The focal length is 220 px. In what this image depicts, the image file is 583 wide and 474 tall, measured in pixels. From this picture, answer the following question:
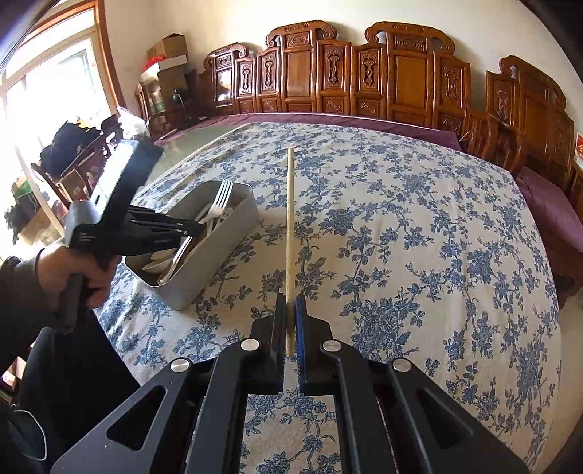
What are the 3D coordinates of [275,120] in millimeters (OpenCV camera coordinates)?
(-88, -758, 1204)

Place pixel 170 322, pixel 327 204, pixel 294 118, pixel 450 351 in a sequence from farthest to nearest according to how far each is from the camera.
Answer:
pixel 294 118 > pixel 327 204 > pixel 170 322 > pixel 450 351

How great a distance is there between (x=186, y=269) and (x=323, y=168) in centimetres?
34.5

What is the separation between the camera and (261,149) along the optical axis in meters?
0.575

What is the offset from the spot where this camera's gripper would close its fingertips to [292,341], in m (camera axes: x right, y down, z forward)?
(0.000, 0.017, -0.012)

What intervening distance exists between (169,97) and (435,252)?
2.207 meters

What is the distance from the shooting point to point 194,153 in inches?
26.06

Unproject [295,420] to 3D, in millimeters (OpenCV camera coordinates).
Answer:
(5, 159, 160)

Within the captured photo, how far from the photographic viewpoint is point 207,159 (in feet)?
1.956

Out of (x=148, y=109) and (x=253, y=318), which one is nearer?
(x=253, y=318)

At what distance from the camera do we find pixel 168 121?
149.8cm

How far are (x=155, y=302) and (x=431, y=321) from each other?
35.4cm

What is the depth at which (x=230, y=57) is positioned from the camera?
1285mm

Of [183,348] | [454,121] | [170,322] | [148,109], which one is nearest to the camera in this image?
[183,348]

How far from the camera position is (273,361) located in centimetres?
7.5

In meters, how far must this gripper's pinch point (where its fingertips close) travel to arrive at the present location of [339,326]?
0.116

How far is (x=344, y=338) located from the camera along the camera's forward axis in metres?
0.211

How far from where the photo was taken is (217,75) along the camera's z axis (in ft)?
4.711

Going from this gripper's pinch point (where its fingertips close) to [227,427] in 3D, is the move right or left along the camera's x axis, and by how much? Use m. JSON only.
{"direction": "left", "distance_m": 0.017}

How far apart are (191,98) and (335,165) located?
1891 millimetres

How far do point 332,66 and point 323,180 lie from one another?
3.789ft

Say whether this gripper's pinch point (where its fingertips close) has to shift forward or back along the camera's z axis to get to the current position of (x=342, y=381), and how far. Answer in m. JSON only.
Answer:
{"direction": "back", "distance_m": 0.068}

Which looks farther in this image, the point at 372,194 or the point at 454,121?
the point at 454,121

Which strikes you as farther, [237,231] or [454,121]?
[454,121]

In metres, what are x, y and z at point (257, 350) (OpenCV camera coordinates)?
(-0.012, 0.039, 0.077)

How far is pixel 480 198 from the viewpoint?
33.3 centimetres

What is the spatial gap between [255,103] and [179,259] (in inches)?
62.58
